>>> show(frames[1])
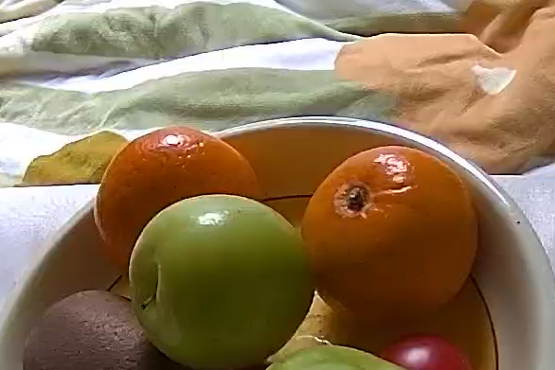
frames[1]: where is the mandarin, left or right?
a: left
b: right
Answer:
b
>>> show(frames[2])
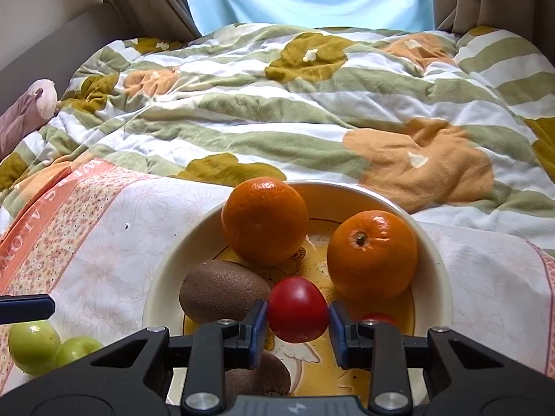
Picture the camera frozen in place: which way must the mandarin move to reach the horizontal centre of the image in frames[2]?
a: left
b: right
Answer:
a
